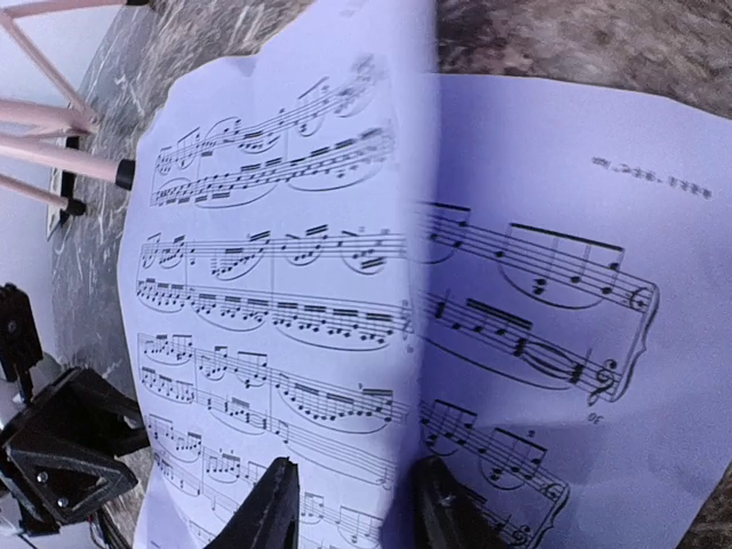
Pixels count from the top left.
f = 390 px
Depth reading at pixel <440, 279>?
1. 9.3 centimeters 2. 2.0 centimeters 3. 4.4 centimeters 4. 1.0 centimeters
1. 9.3 centimeters
closer one? pixel <367, 190> / pixel <32, 361>
1. pixel <32, 361> 2. pixel <367, 190>
2. pixel <367, 190>
What's the range from the camera to pixel <633, 181>?
1. 1.9 centimeters 2. 3.5 centimeters 3. 6.4 centimeters 4. 11.9 centimeters
3. 6.4 centimeters
